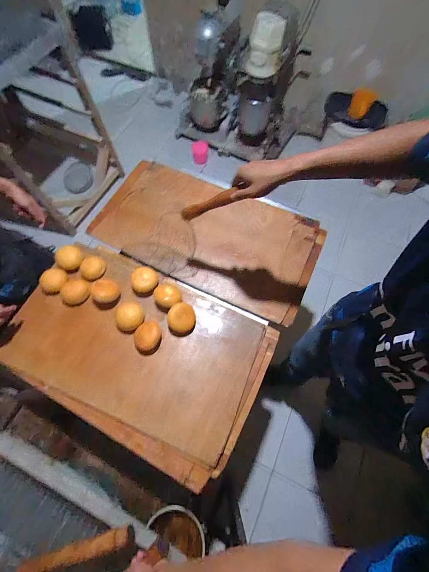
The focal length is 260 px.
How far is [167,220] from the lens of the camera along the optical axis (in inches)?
32.83

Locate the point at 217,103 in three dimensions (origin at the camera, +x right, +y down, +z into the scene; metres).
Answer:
(0.024, -1.464, 2.055)

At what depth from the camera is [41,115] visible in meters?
1.798

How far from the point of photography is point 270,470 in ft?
4.231

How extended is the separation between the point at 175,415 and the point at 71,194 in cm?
197.3

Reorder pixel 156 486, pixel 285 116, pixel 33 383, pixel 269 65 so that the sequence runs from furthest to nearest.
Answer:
pixel 285 116, pixel 269 65, pixel 156 486, pixel 33 383

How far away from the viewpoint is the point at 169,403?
70.3cm

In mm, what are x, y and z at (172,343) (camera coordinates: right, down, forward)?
(-126, 172, 762)

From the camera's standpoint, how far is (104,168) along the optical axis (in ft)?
6.402

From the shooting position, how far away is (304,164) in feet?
1.558

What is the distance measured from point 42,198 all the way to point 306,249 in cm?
158.2

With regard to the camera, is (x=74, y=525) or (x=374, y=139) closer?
(x=374, y=139)

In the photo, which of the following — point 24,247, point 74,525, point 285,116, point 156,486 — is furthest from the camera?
point 285,116

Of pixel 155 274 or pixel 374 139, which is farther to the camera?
pixel 155 274

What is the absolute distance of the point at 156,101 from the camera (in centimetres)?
233.2

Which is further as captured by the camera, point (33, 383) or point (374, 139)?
point (33, 383)

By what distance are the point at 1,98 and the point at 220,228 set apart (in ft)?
6.349

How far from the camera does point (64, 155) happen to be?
1901 mm

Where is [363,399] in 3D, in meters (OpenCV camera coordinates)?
(0.296, 0.224, 0.506)

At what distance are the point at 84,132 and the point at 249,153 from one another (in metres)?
1.358

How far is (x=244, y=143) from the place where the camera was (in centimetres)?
220.6

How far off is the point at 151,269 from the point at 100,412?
0.434 meters

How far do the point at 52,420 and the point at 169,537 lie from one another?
1.862 ft
